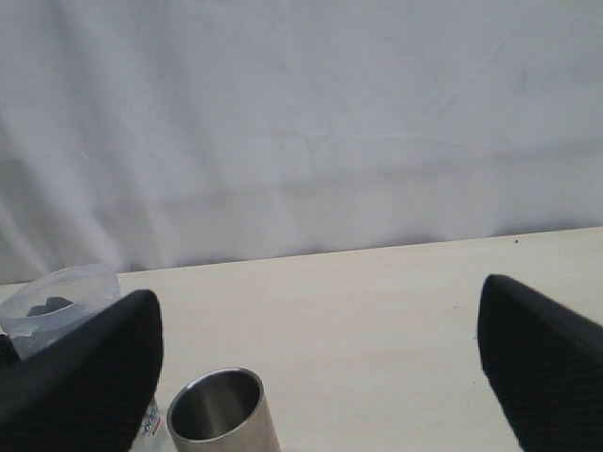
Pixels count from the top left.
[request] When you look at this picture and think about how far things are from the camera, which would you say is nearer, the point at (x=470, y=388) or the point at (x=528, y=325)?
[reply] The point at (x=528, y=325).
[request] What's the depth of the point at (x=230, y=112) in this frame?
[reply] ~25.7 inches.
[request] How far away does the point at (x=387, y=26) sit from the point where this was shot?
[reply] ~22.5 inches.
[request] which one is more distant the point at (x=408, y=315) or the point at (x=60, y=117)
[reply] The point at (x=60, y=117).
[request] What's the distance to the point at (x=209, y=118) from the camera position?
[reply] ~26.0 inches.
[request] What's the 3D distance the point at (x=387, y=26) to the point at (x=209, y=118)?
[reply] ~10.6 inches.
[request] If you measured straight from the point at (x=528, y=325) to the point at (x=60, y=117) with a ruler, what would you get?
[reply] ~29.6 inches.
